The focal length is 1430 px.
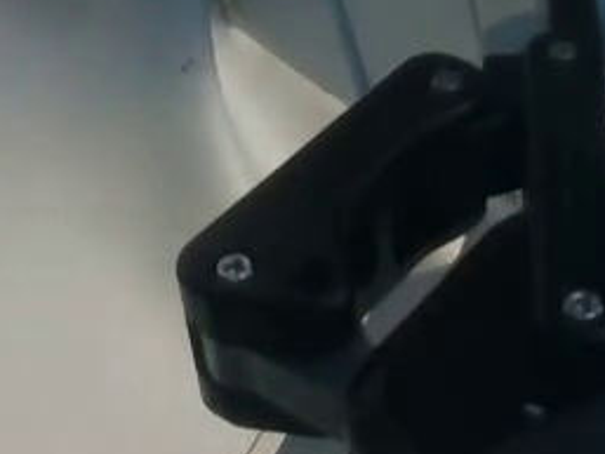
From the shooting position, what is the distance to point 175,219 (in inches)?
23.85

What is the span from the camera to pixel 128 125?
0.566m

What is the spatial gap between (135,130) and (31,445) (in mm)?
153

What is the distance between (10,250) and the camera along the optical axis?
0.568 m

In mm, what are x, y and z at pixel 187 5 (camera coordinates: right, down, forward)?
(-44, -84, 548)

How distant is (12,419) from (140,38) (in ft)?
0.579

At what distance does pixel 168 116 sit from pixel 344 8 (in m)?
0.127

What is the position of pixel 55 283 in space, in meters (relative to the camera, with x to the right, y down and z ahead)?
(-0.099, 0.023, 0.589)

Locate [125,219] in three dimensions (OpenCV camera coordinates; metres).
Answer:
(-0.072, -0.003, 0.592)

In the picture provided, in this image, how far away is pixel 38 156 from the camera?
55.2 centimetres

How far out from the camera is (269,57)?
1.934 ft

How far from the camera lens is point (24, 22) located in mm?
517

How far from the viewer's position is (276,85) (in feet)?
1.980

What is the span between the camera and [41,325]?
596 millimetres

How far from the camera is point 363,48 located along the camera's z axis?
477 mm
